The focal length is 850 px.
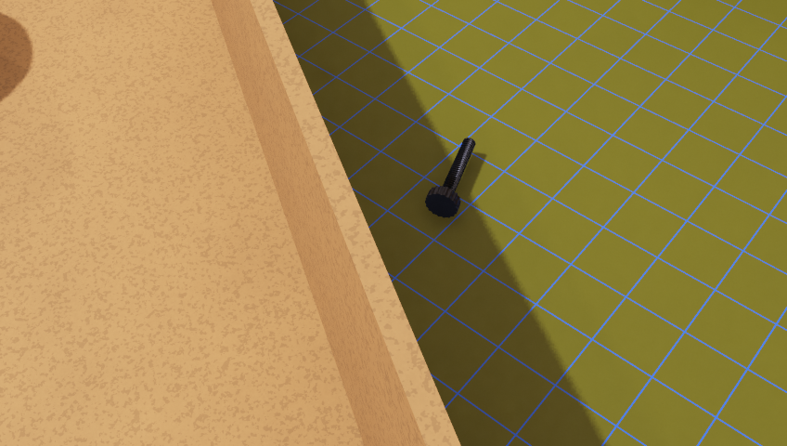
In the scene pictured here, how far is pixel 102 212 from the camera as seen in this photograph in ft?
0.79

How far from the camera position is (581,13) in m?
0.30

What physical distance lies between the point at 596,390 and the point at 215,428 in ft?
0.30

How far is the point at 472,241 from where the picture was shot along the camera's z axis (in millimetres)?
235

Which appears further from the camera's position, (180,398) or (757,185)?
(757,185)

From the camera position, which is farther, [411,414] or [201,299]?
[201,299]

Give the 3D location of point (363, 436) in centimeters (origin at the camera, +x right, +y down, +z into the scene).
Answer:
(-0.7, 4.8, 19.0)

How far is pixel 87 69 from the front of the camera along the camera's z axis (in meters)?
0.28

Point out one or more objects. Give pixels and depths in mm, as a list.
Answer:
- bolt [445,194]: 234 mm

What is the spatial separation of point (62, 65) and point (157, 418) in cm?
13.9

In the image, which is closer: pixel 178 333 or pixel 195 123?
pixel 178 333

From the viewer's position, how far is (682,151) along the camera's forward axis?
10.10 inches

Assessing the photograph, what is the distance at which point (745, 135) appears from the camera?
261 mm

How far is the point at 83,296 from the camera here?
0.22 meters

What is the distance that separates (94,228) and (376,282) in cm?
13.0

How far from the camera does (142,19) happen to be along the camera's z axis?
0.973 feet

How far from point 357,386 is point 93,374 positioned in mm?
72

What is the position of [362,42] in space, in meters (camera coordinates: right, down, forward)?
(-0.011, -0.062, 0.292)
